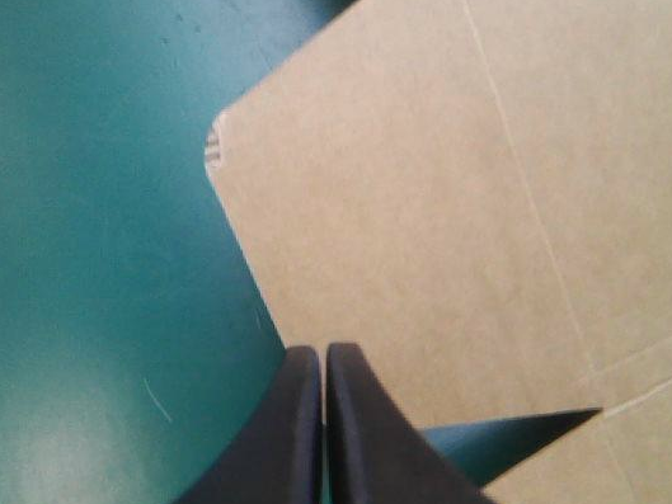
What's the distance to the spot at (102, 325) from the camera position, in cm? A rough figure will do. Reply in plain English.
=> From the viewpoint of this photo, the spot at (102, 325) is 26 cm away.
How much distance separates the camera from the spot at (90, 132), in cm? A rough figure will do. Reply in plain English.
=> Seen from the camera, the spot at (90, 132) lies at a depth of 28 cm.
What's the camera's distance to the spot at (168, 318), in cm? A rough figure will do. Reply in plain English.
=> From where the picture was taken, the spot at (168, 318) is about 27 cm away.
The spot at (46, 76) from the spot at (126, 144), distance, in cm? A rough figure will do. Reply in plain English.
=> From the spot at (46, 76) to the spot at (126, 144) it is 5 cm.
